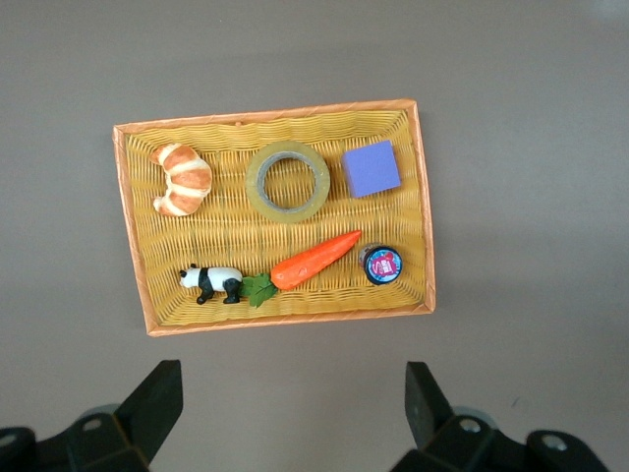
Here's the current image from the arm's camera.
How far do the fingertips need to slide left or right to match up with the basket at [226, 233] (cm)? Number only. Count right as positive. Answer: -12.4
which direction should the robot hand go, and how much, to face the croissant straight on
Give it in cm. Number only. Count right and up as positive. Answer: [-16.0, 12.1]
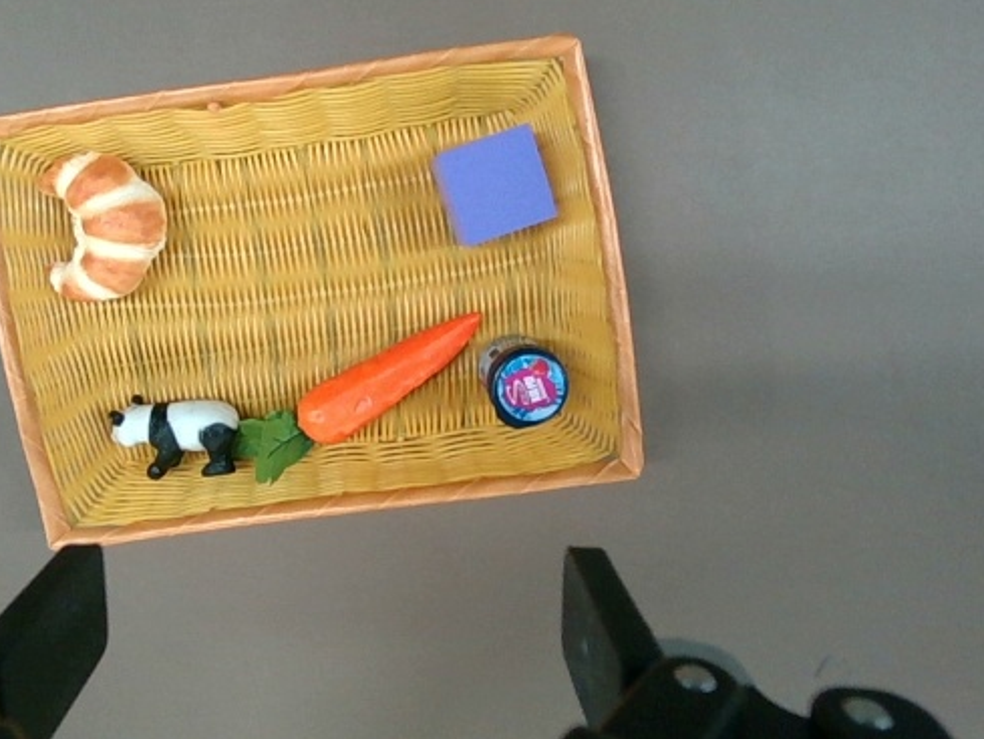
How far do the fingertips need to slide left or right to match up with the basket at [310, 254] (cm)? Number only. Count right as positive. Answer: -4.1
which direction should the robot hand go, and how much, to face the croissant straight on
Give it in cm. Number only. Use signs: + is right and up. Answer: [-15.9, 8.9]
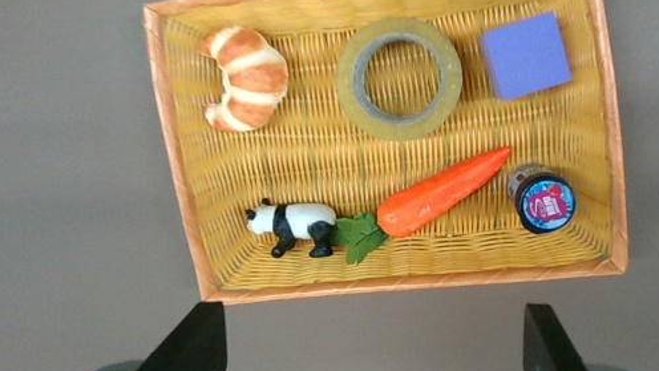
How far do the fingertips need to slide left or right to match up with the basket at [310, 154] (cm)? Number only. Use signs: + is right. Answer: -8.7
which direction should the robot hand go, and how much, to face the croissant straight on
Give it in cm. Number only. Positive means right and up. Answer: [-12.8, 10.1]
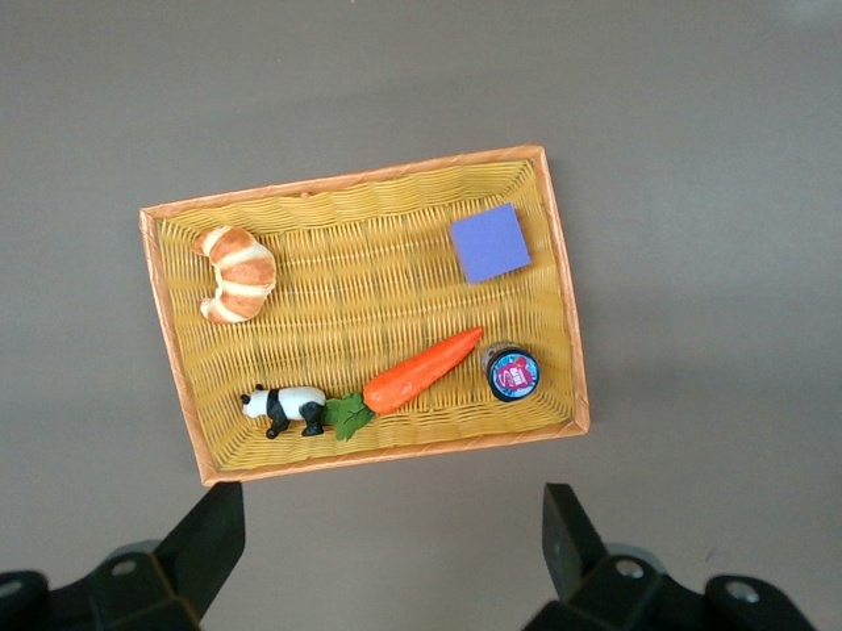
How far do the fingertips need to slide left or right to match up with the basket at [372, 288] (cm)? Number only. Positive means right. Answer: -4.6
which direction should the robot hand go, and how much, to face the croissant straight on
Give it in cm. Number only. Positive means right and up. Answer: [-16.8, 8.9]
